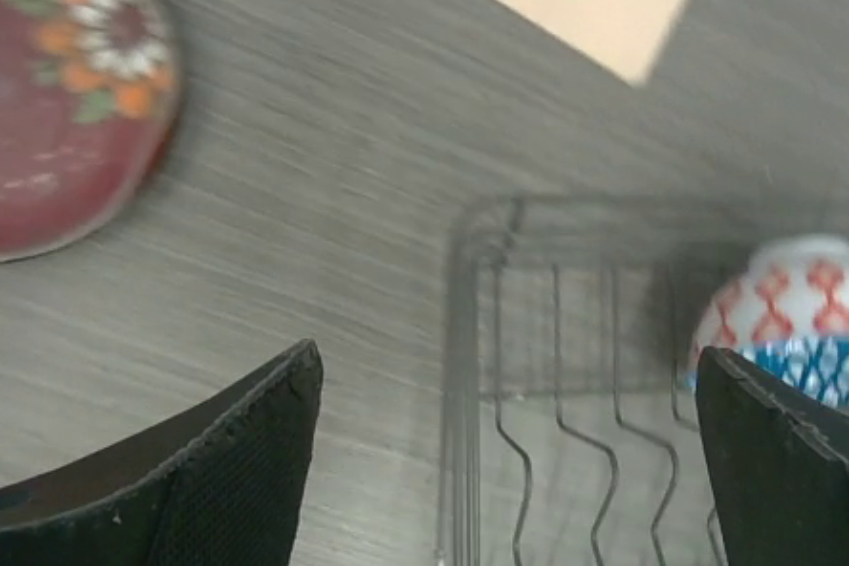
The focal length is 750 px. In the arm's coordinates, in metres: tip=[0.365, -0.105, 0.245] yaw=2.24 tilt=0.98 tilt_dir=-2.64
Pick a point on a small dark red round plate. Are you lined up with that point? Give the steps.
Small dark red round plate: at (23, 73)
Going straight down, the gripper lands at: (412, 341)
Gap right in the picture ≈ -0.173 m
Gap up in the picture ≈ 0.118 m
Picture right, in the arm's axes = (cos(yaw), sin(yaw)) = (cos(2.24), sin(2.24)) = (-0.620, 0.784)
Picture up, in the arm's axes = (-sin(yaw), cos(yaw)) = (-0.784, -0.620)
Move = gap right × picture right + gap up × picture up = -0.173 × (-0.620, 0.784) + 0.118 × (-0.784, -0.620) = (0.015, -0.209) m
Target = tip + move = (0.365, -0.105) + (0.015, -0.209) = (0.380, -0.314) m
Length of the move = √(0.015² + (-0.209)²) = 0.210 m
Lined up (within 0.02 m)? 0.210 ≥ 0.02, so no
